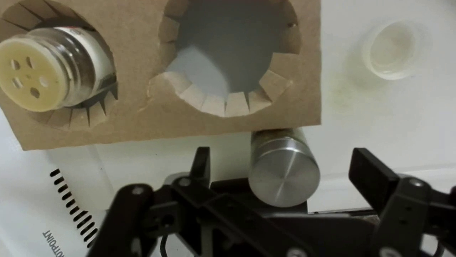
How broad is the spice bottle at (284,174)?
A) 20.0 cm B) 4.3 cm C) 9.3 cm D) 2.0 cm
B

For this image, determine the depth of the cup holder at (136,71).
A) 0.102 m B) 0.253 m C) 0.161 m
C

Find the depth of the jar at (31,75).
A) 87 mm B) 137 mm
B

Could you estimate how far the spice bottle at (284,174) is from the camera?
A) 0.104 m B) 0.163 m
B

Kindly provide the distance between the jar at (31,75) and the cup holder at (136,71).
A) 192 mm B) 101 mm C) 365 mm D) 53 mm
D

